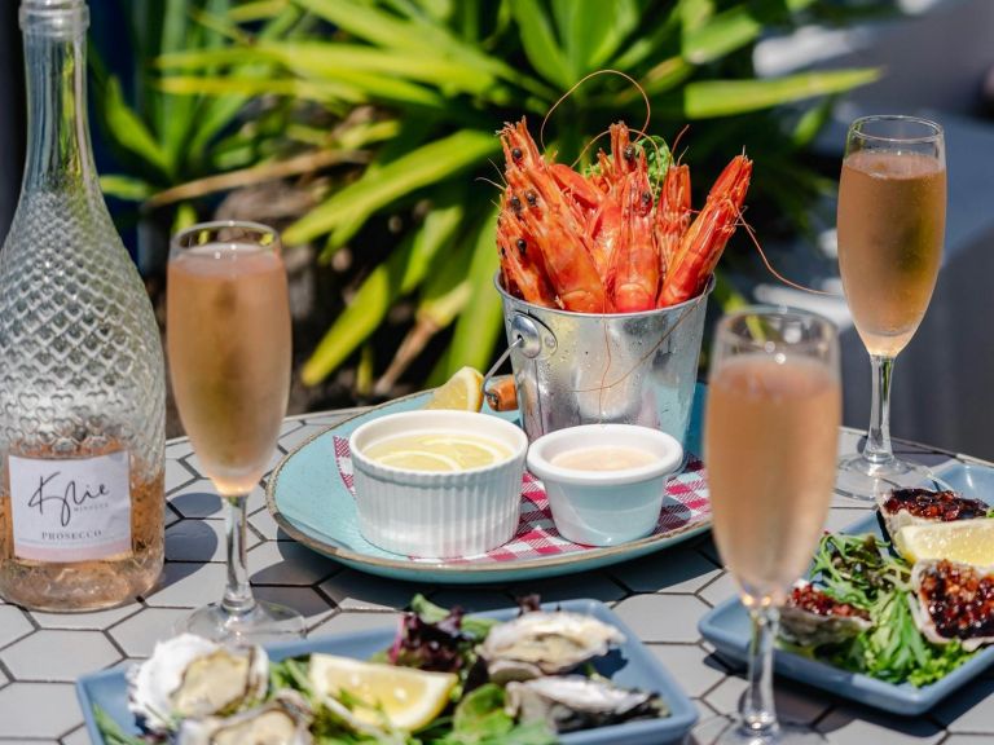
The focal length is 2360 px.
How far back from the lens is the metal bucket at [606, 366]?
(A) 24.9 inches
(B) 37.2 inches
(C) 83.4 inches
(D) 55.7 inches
D
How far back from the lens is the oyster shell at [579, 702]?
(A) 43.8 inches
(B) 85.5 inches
A
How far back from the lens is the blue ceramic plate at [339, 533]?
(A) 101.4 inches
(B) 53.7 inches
B
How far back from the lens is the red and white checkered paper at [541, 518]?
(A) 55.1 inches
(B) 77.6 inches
A
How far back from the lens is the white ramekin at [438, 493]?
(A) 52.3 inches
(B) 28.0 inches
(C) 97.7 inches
A
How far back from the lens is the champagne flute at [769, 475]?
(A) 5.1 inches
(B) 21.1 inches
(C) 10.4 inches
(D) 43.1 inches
D
